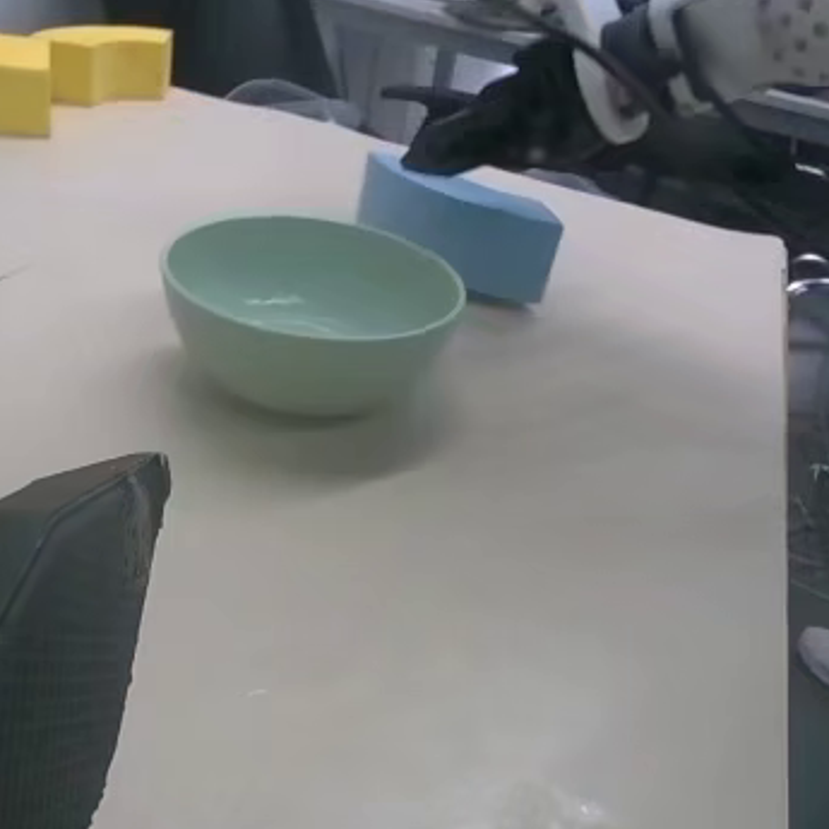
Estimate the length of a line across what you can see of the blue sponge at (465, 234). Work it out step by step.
Physical size ≈ 11.6 cm
Endpoints: (358, 196), (550, 265)
Size in the image = √((550 - 358)² + (265 - 196)²) = 204 px
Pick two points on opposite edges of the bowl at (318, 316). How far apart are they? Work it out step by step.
Physical size ≈ 11.4 cm
Endpoints: (168, 304), (453, 328)
Size in the image = √((453 - 168)² + (328 - 304)²) = 286 px
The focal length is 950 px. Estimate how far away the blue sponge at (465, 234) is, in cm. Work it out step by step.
Depth = focal length × physical size / size in the image = 950 × 11.6 / 204 = 54.0 cm
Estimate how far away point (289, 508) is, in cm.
36.0
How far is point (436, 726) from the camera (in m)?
0.28
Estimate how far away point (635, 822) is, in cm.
26.2
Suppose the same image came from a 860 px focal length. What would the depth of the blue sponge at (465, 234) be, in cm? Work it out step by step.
Depth = focal length × physical size / size in the image = 860 × 11.6 / 204 = 48.9 cm
